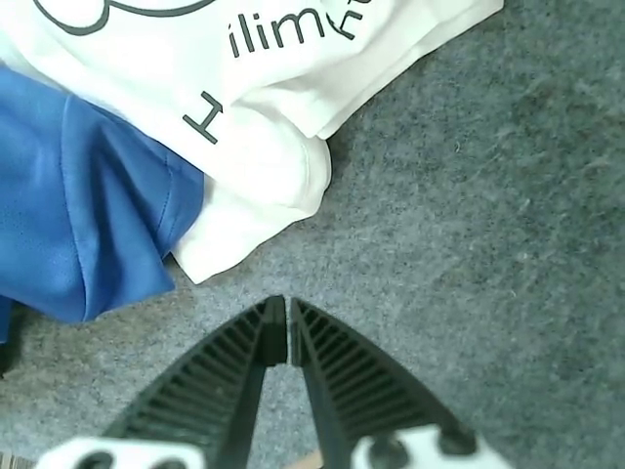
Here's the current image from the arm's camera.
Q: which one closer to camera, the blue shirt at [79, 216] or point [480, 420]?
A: The blue shirt at [79, 216] is the nearer one.
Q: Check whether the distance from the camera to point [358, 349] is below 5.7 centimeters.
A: no
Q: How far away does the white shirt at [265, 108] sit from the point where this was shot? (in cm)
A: I'd estimate 18.0 centimeters.
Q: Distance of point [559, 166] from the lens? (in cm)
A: 21.6 centimeters, roughly.
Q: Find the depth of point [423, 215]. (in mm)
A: Close to 225 millimeters.
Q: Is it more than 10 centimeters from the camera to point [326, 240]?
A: yes
